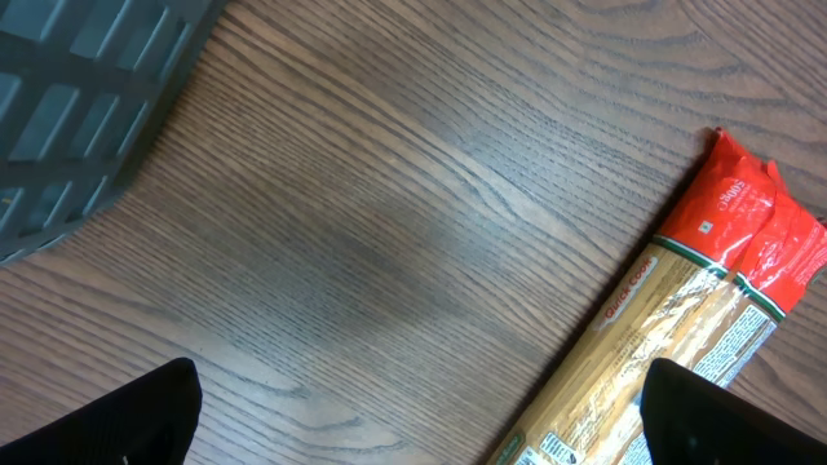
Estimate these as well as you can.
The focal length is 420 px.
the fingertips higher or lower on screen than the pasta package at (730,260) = lower
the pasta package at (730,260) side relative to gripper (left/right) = right
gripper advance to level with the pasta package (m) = 0.119
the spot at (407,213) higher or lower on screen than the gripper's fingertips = higher
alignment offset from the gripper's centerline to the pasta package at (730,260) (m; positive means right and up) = [0.165, -0.036]
